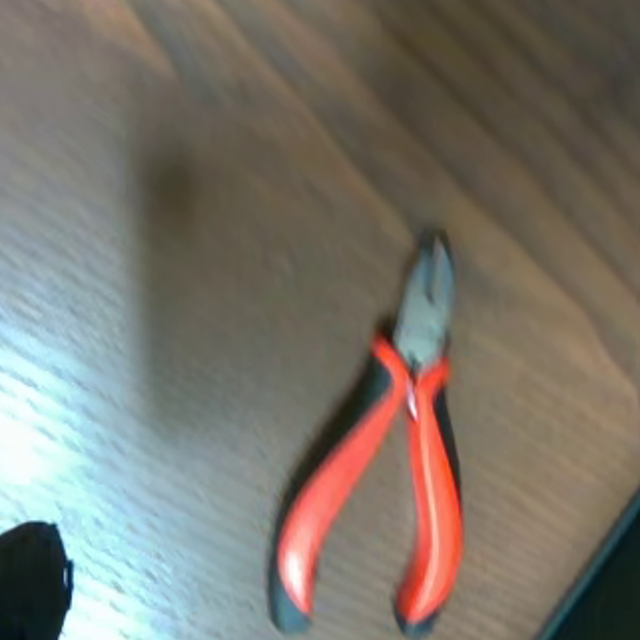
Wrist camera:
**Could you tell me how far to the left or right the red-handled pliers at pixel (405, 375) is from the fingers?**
Right by 0.6 centimetres

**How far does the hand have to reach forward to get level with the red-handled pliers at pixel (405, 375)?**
7.6 centimetres

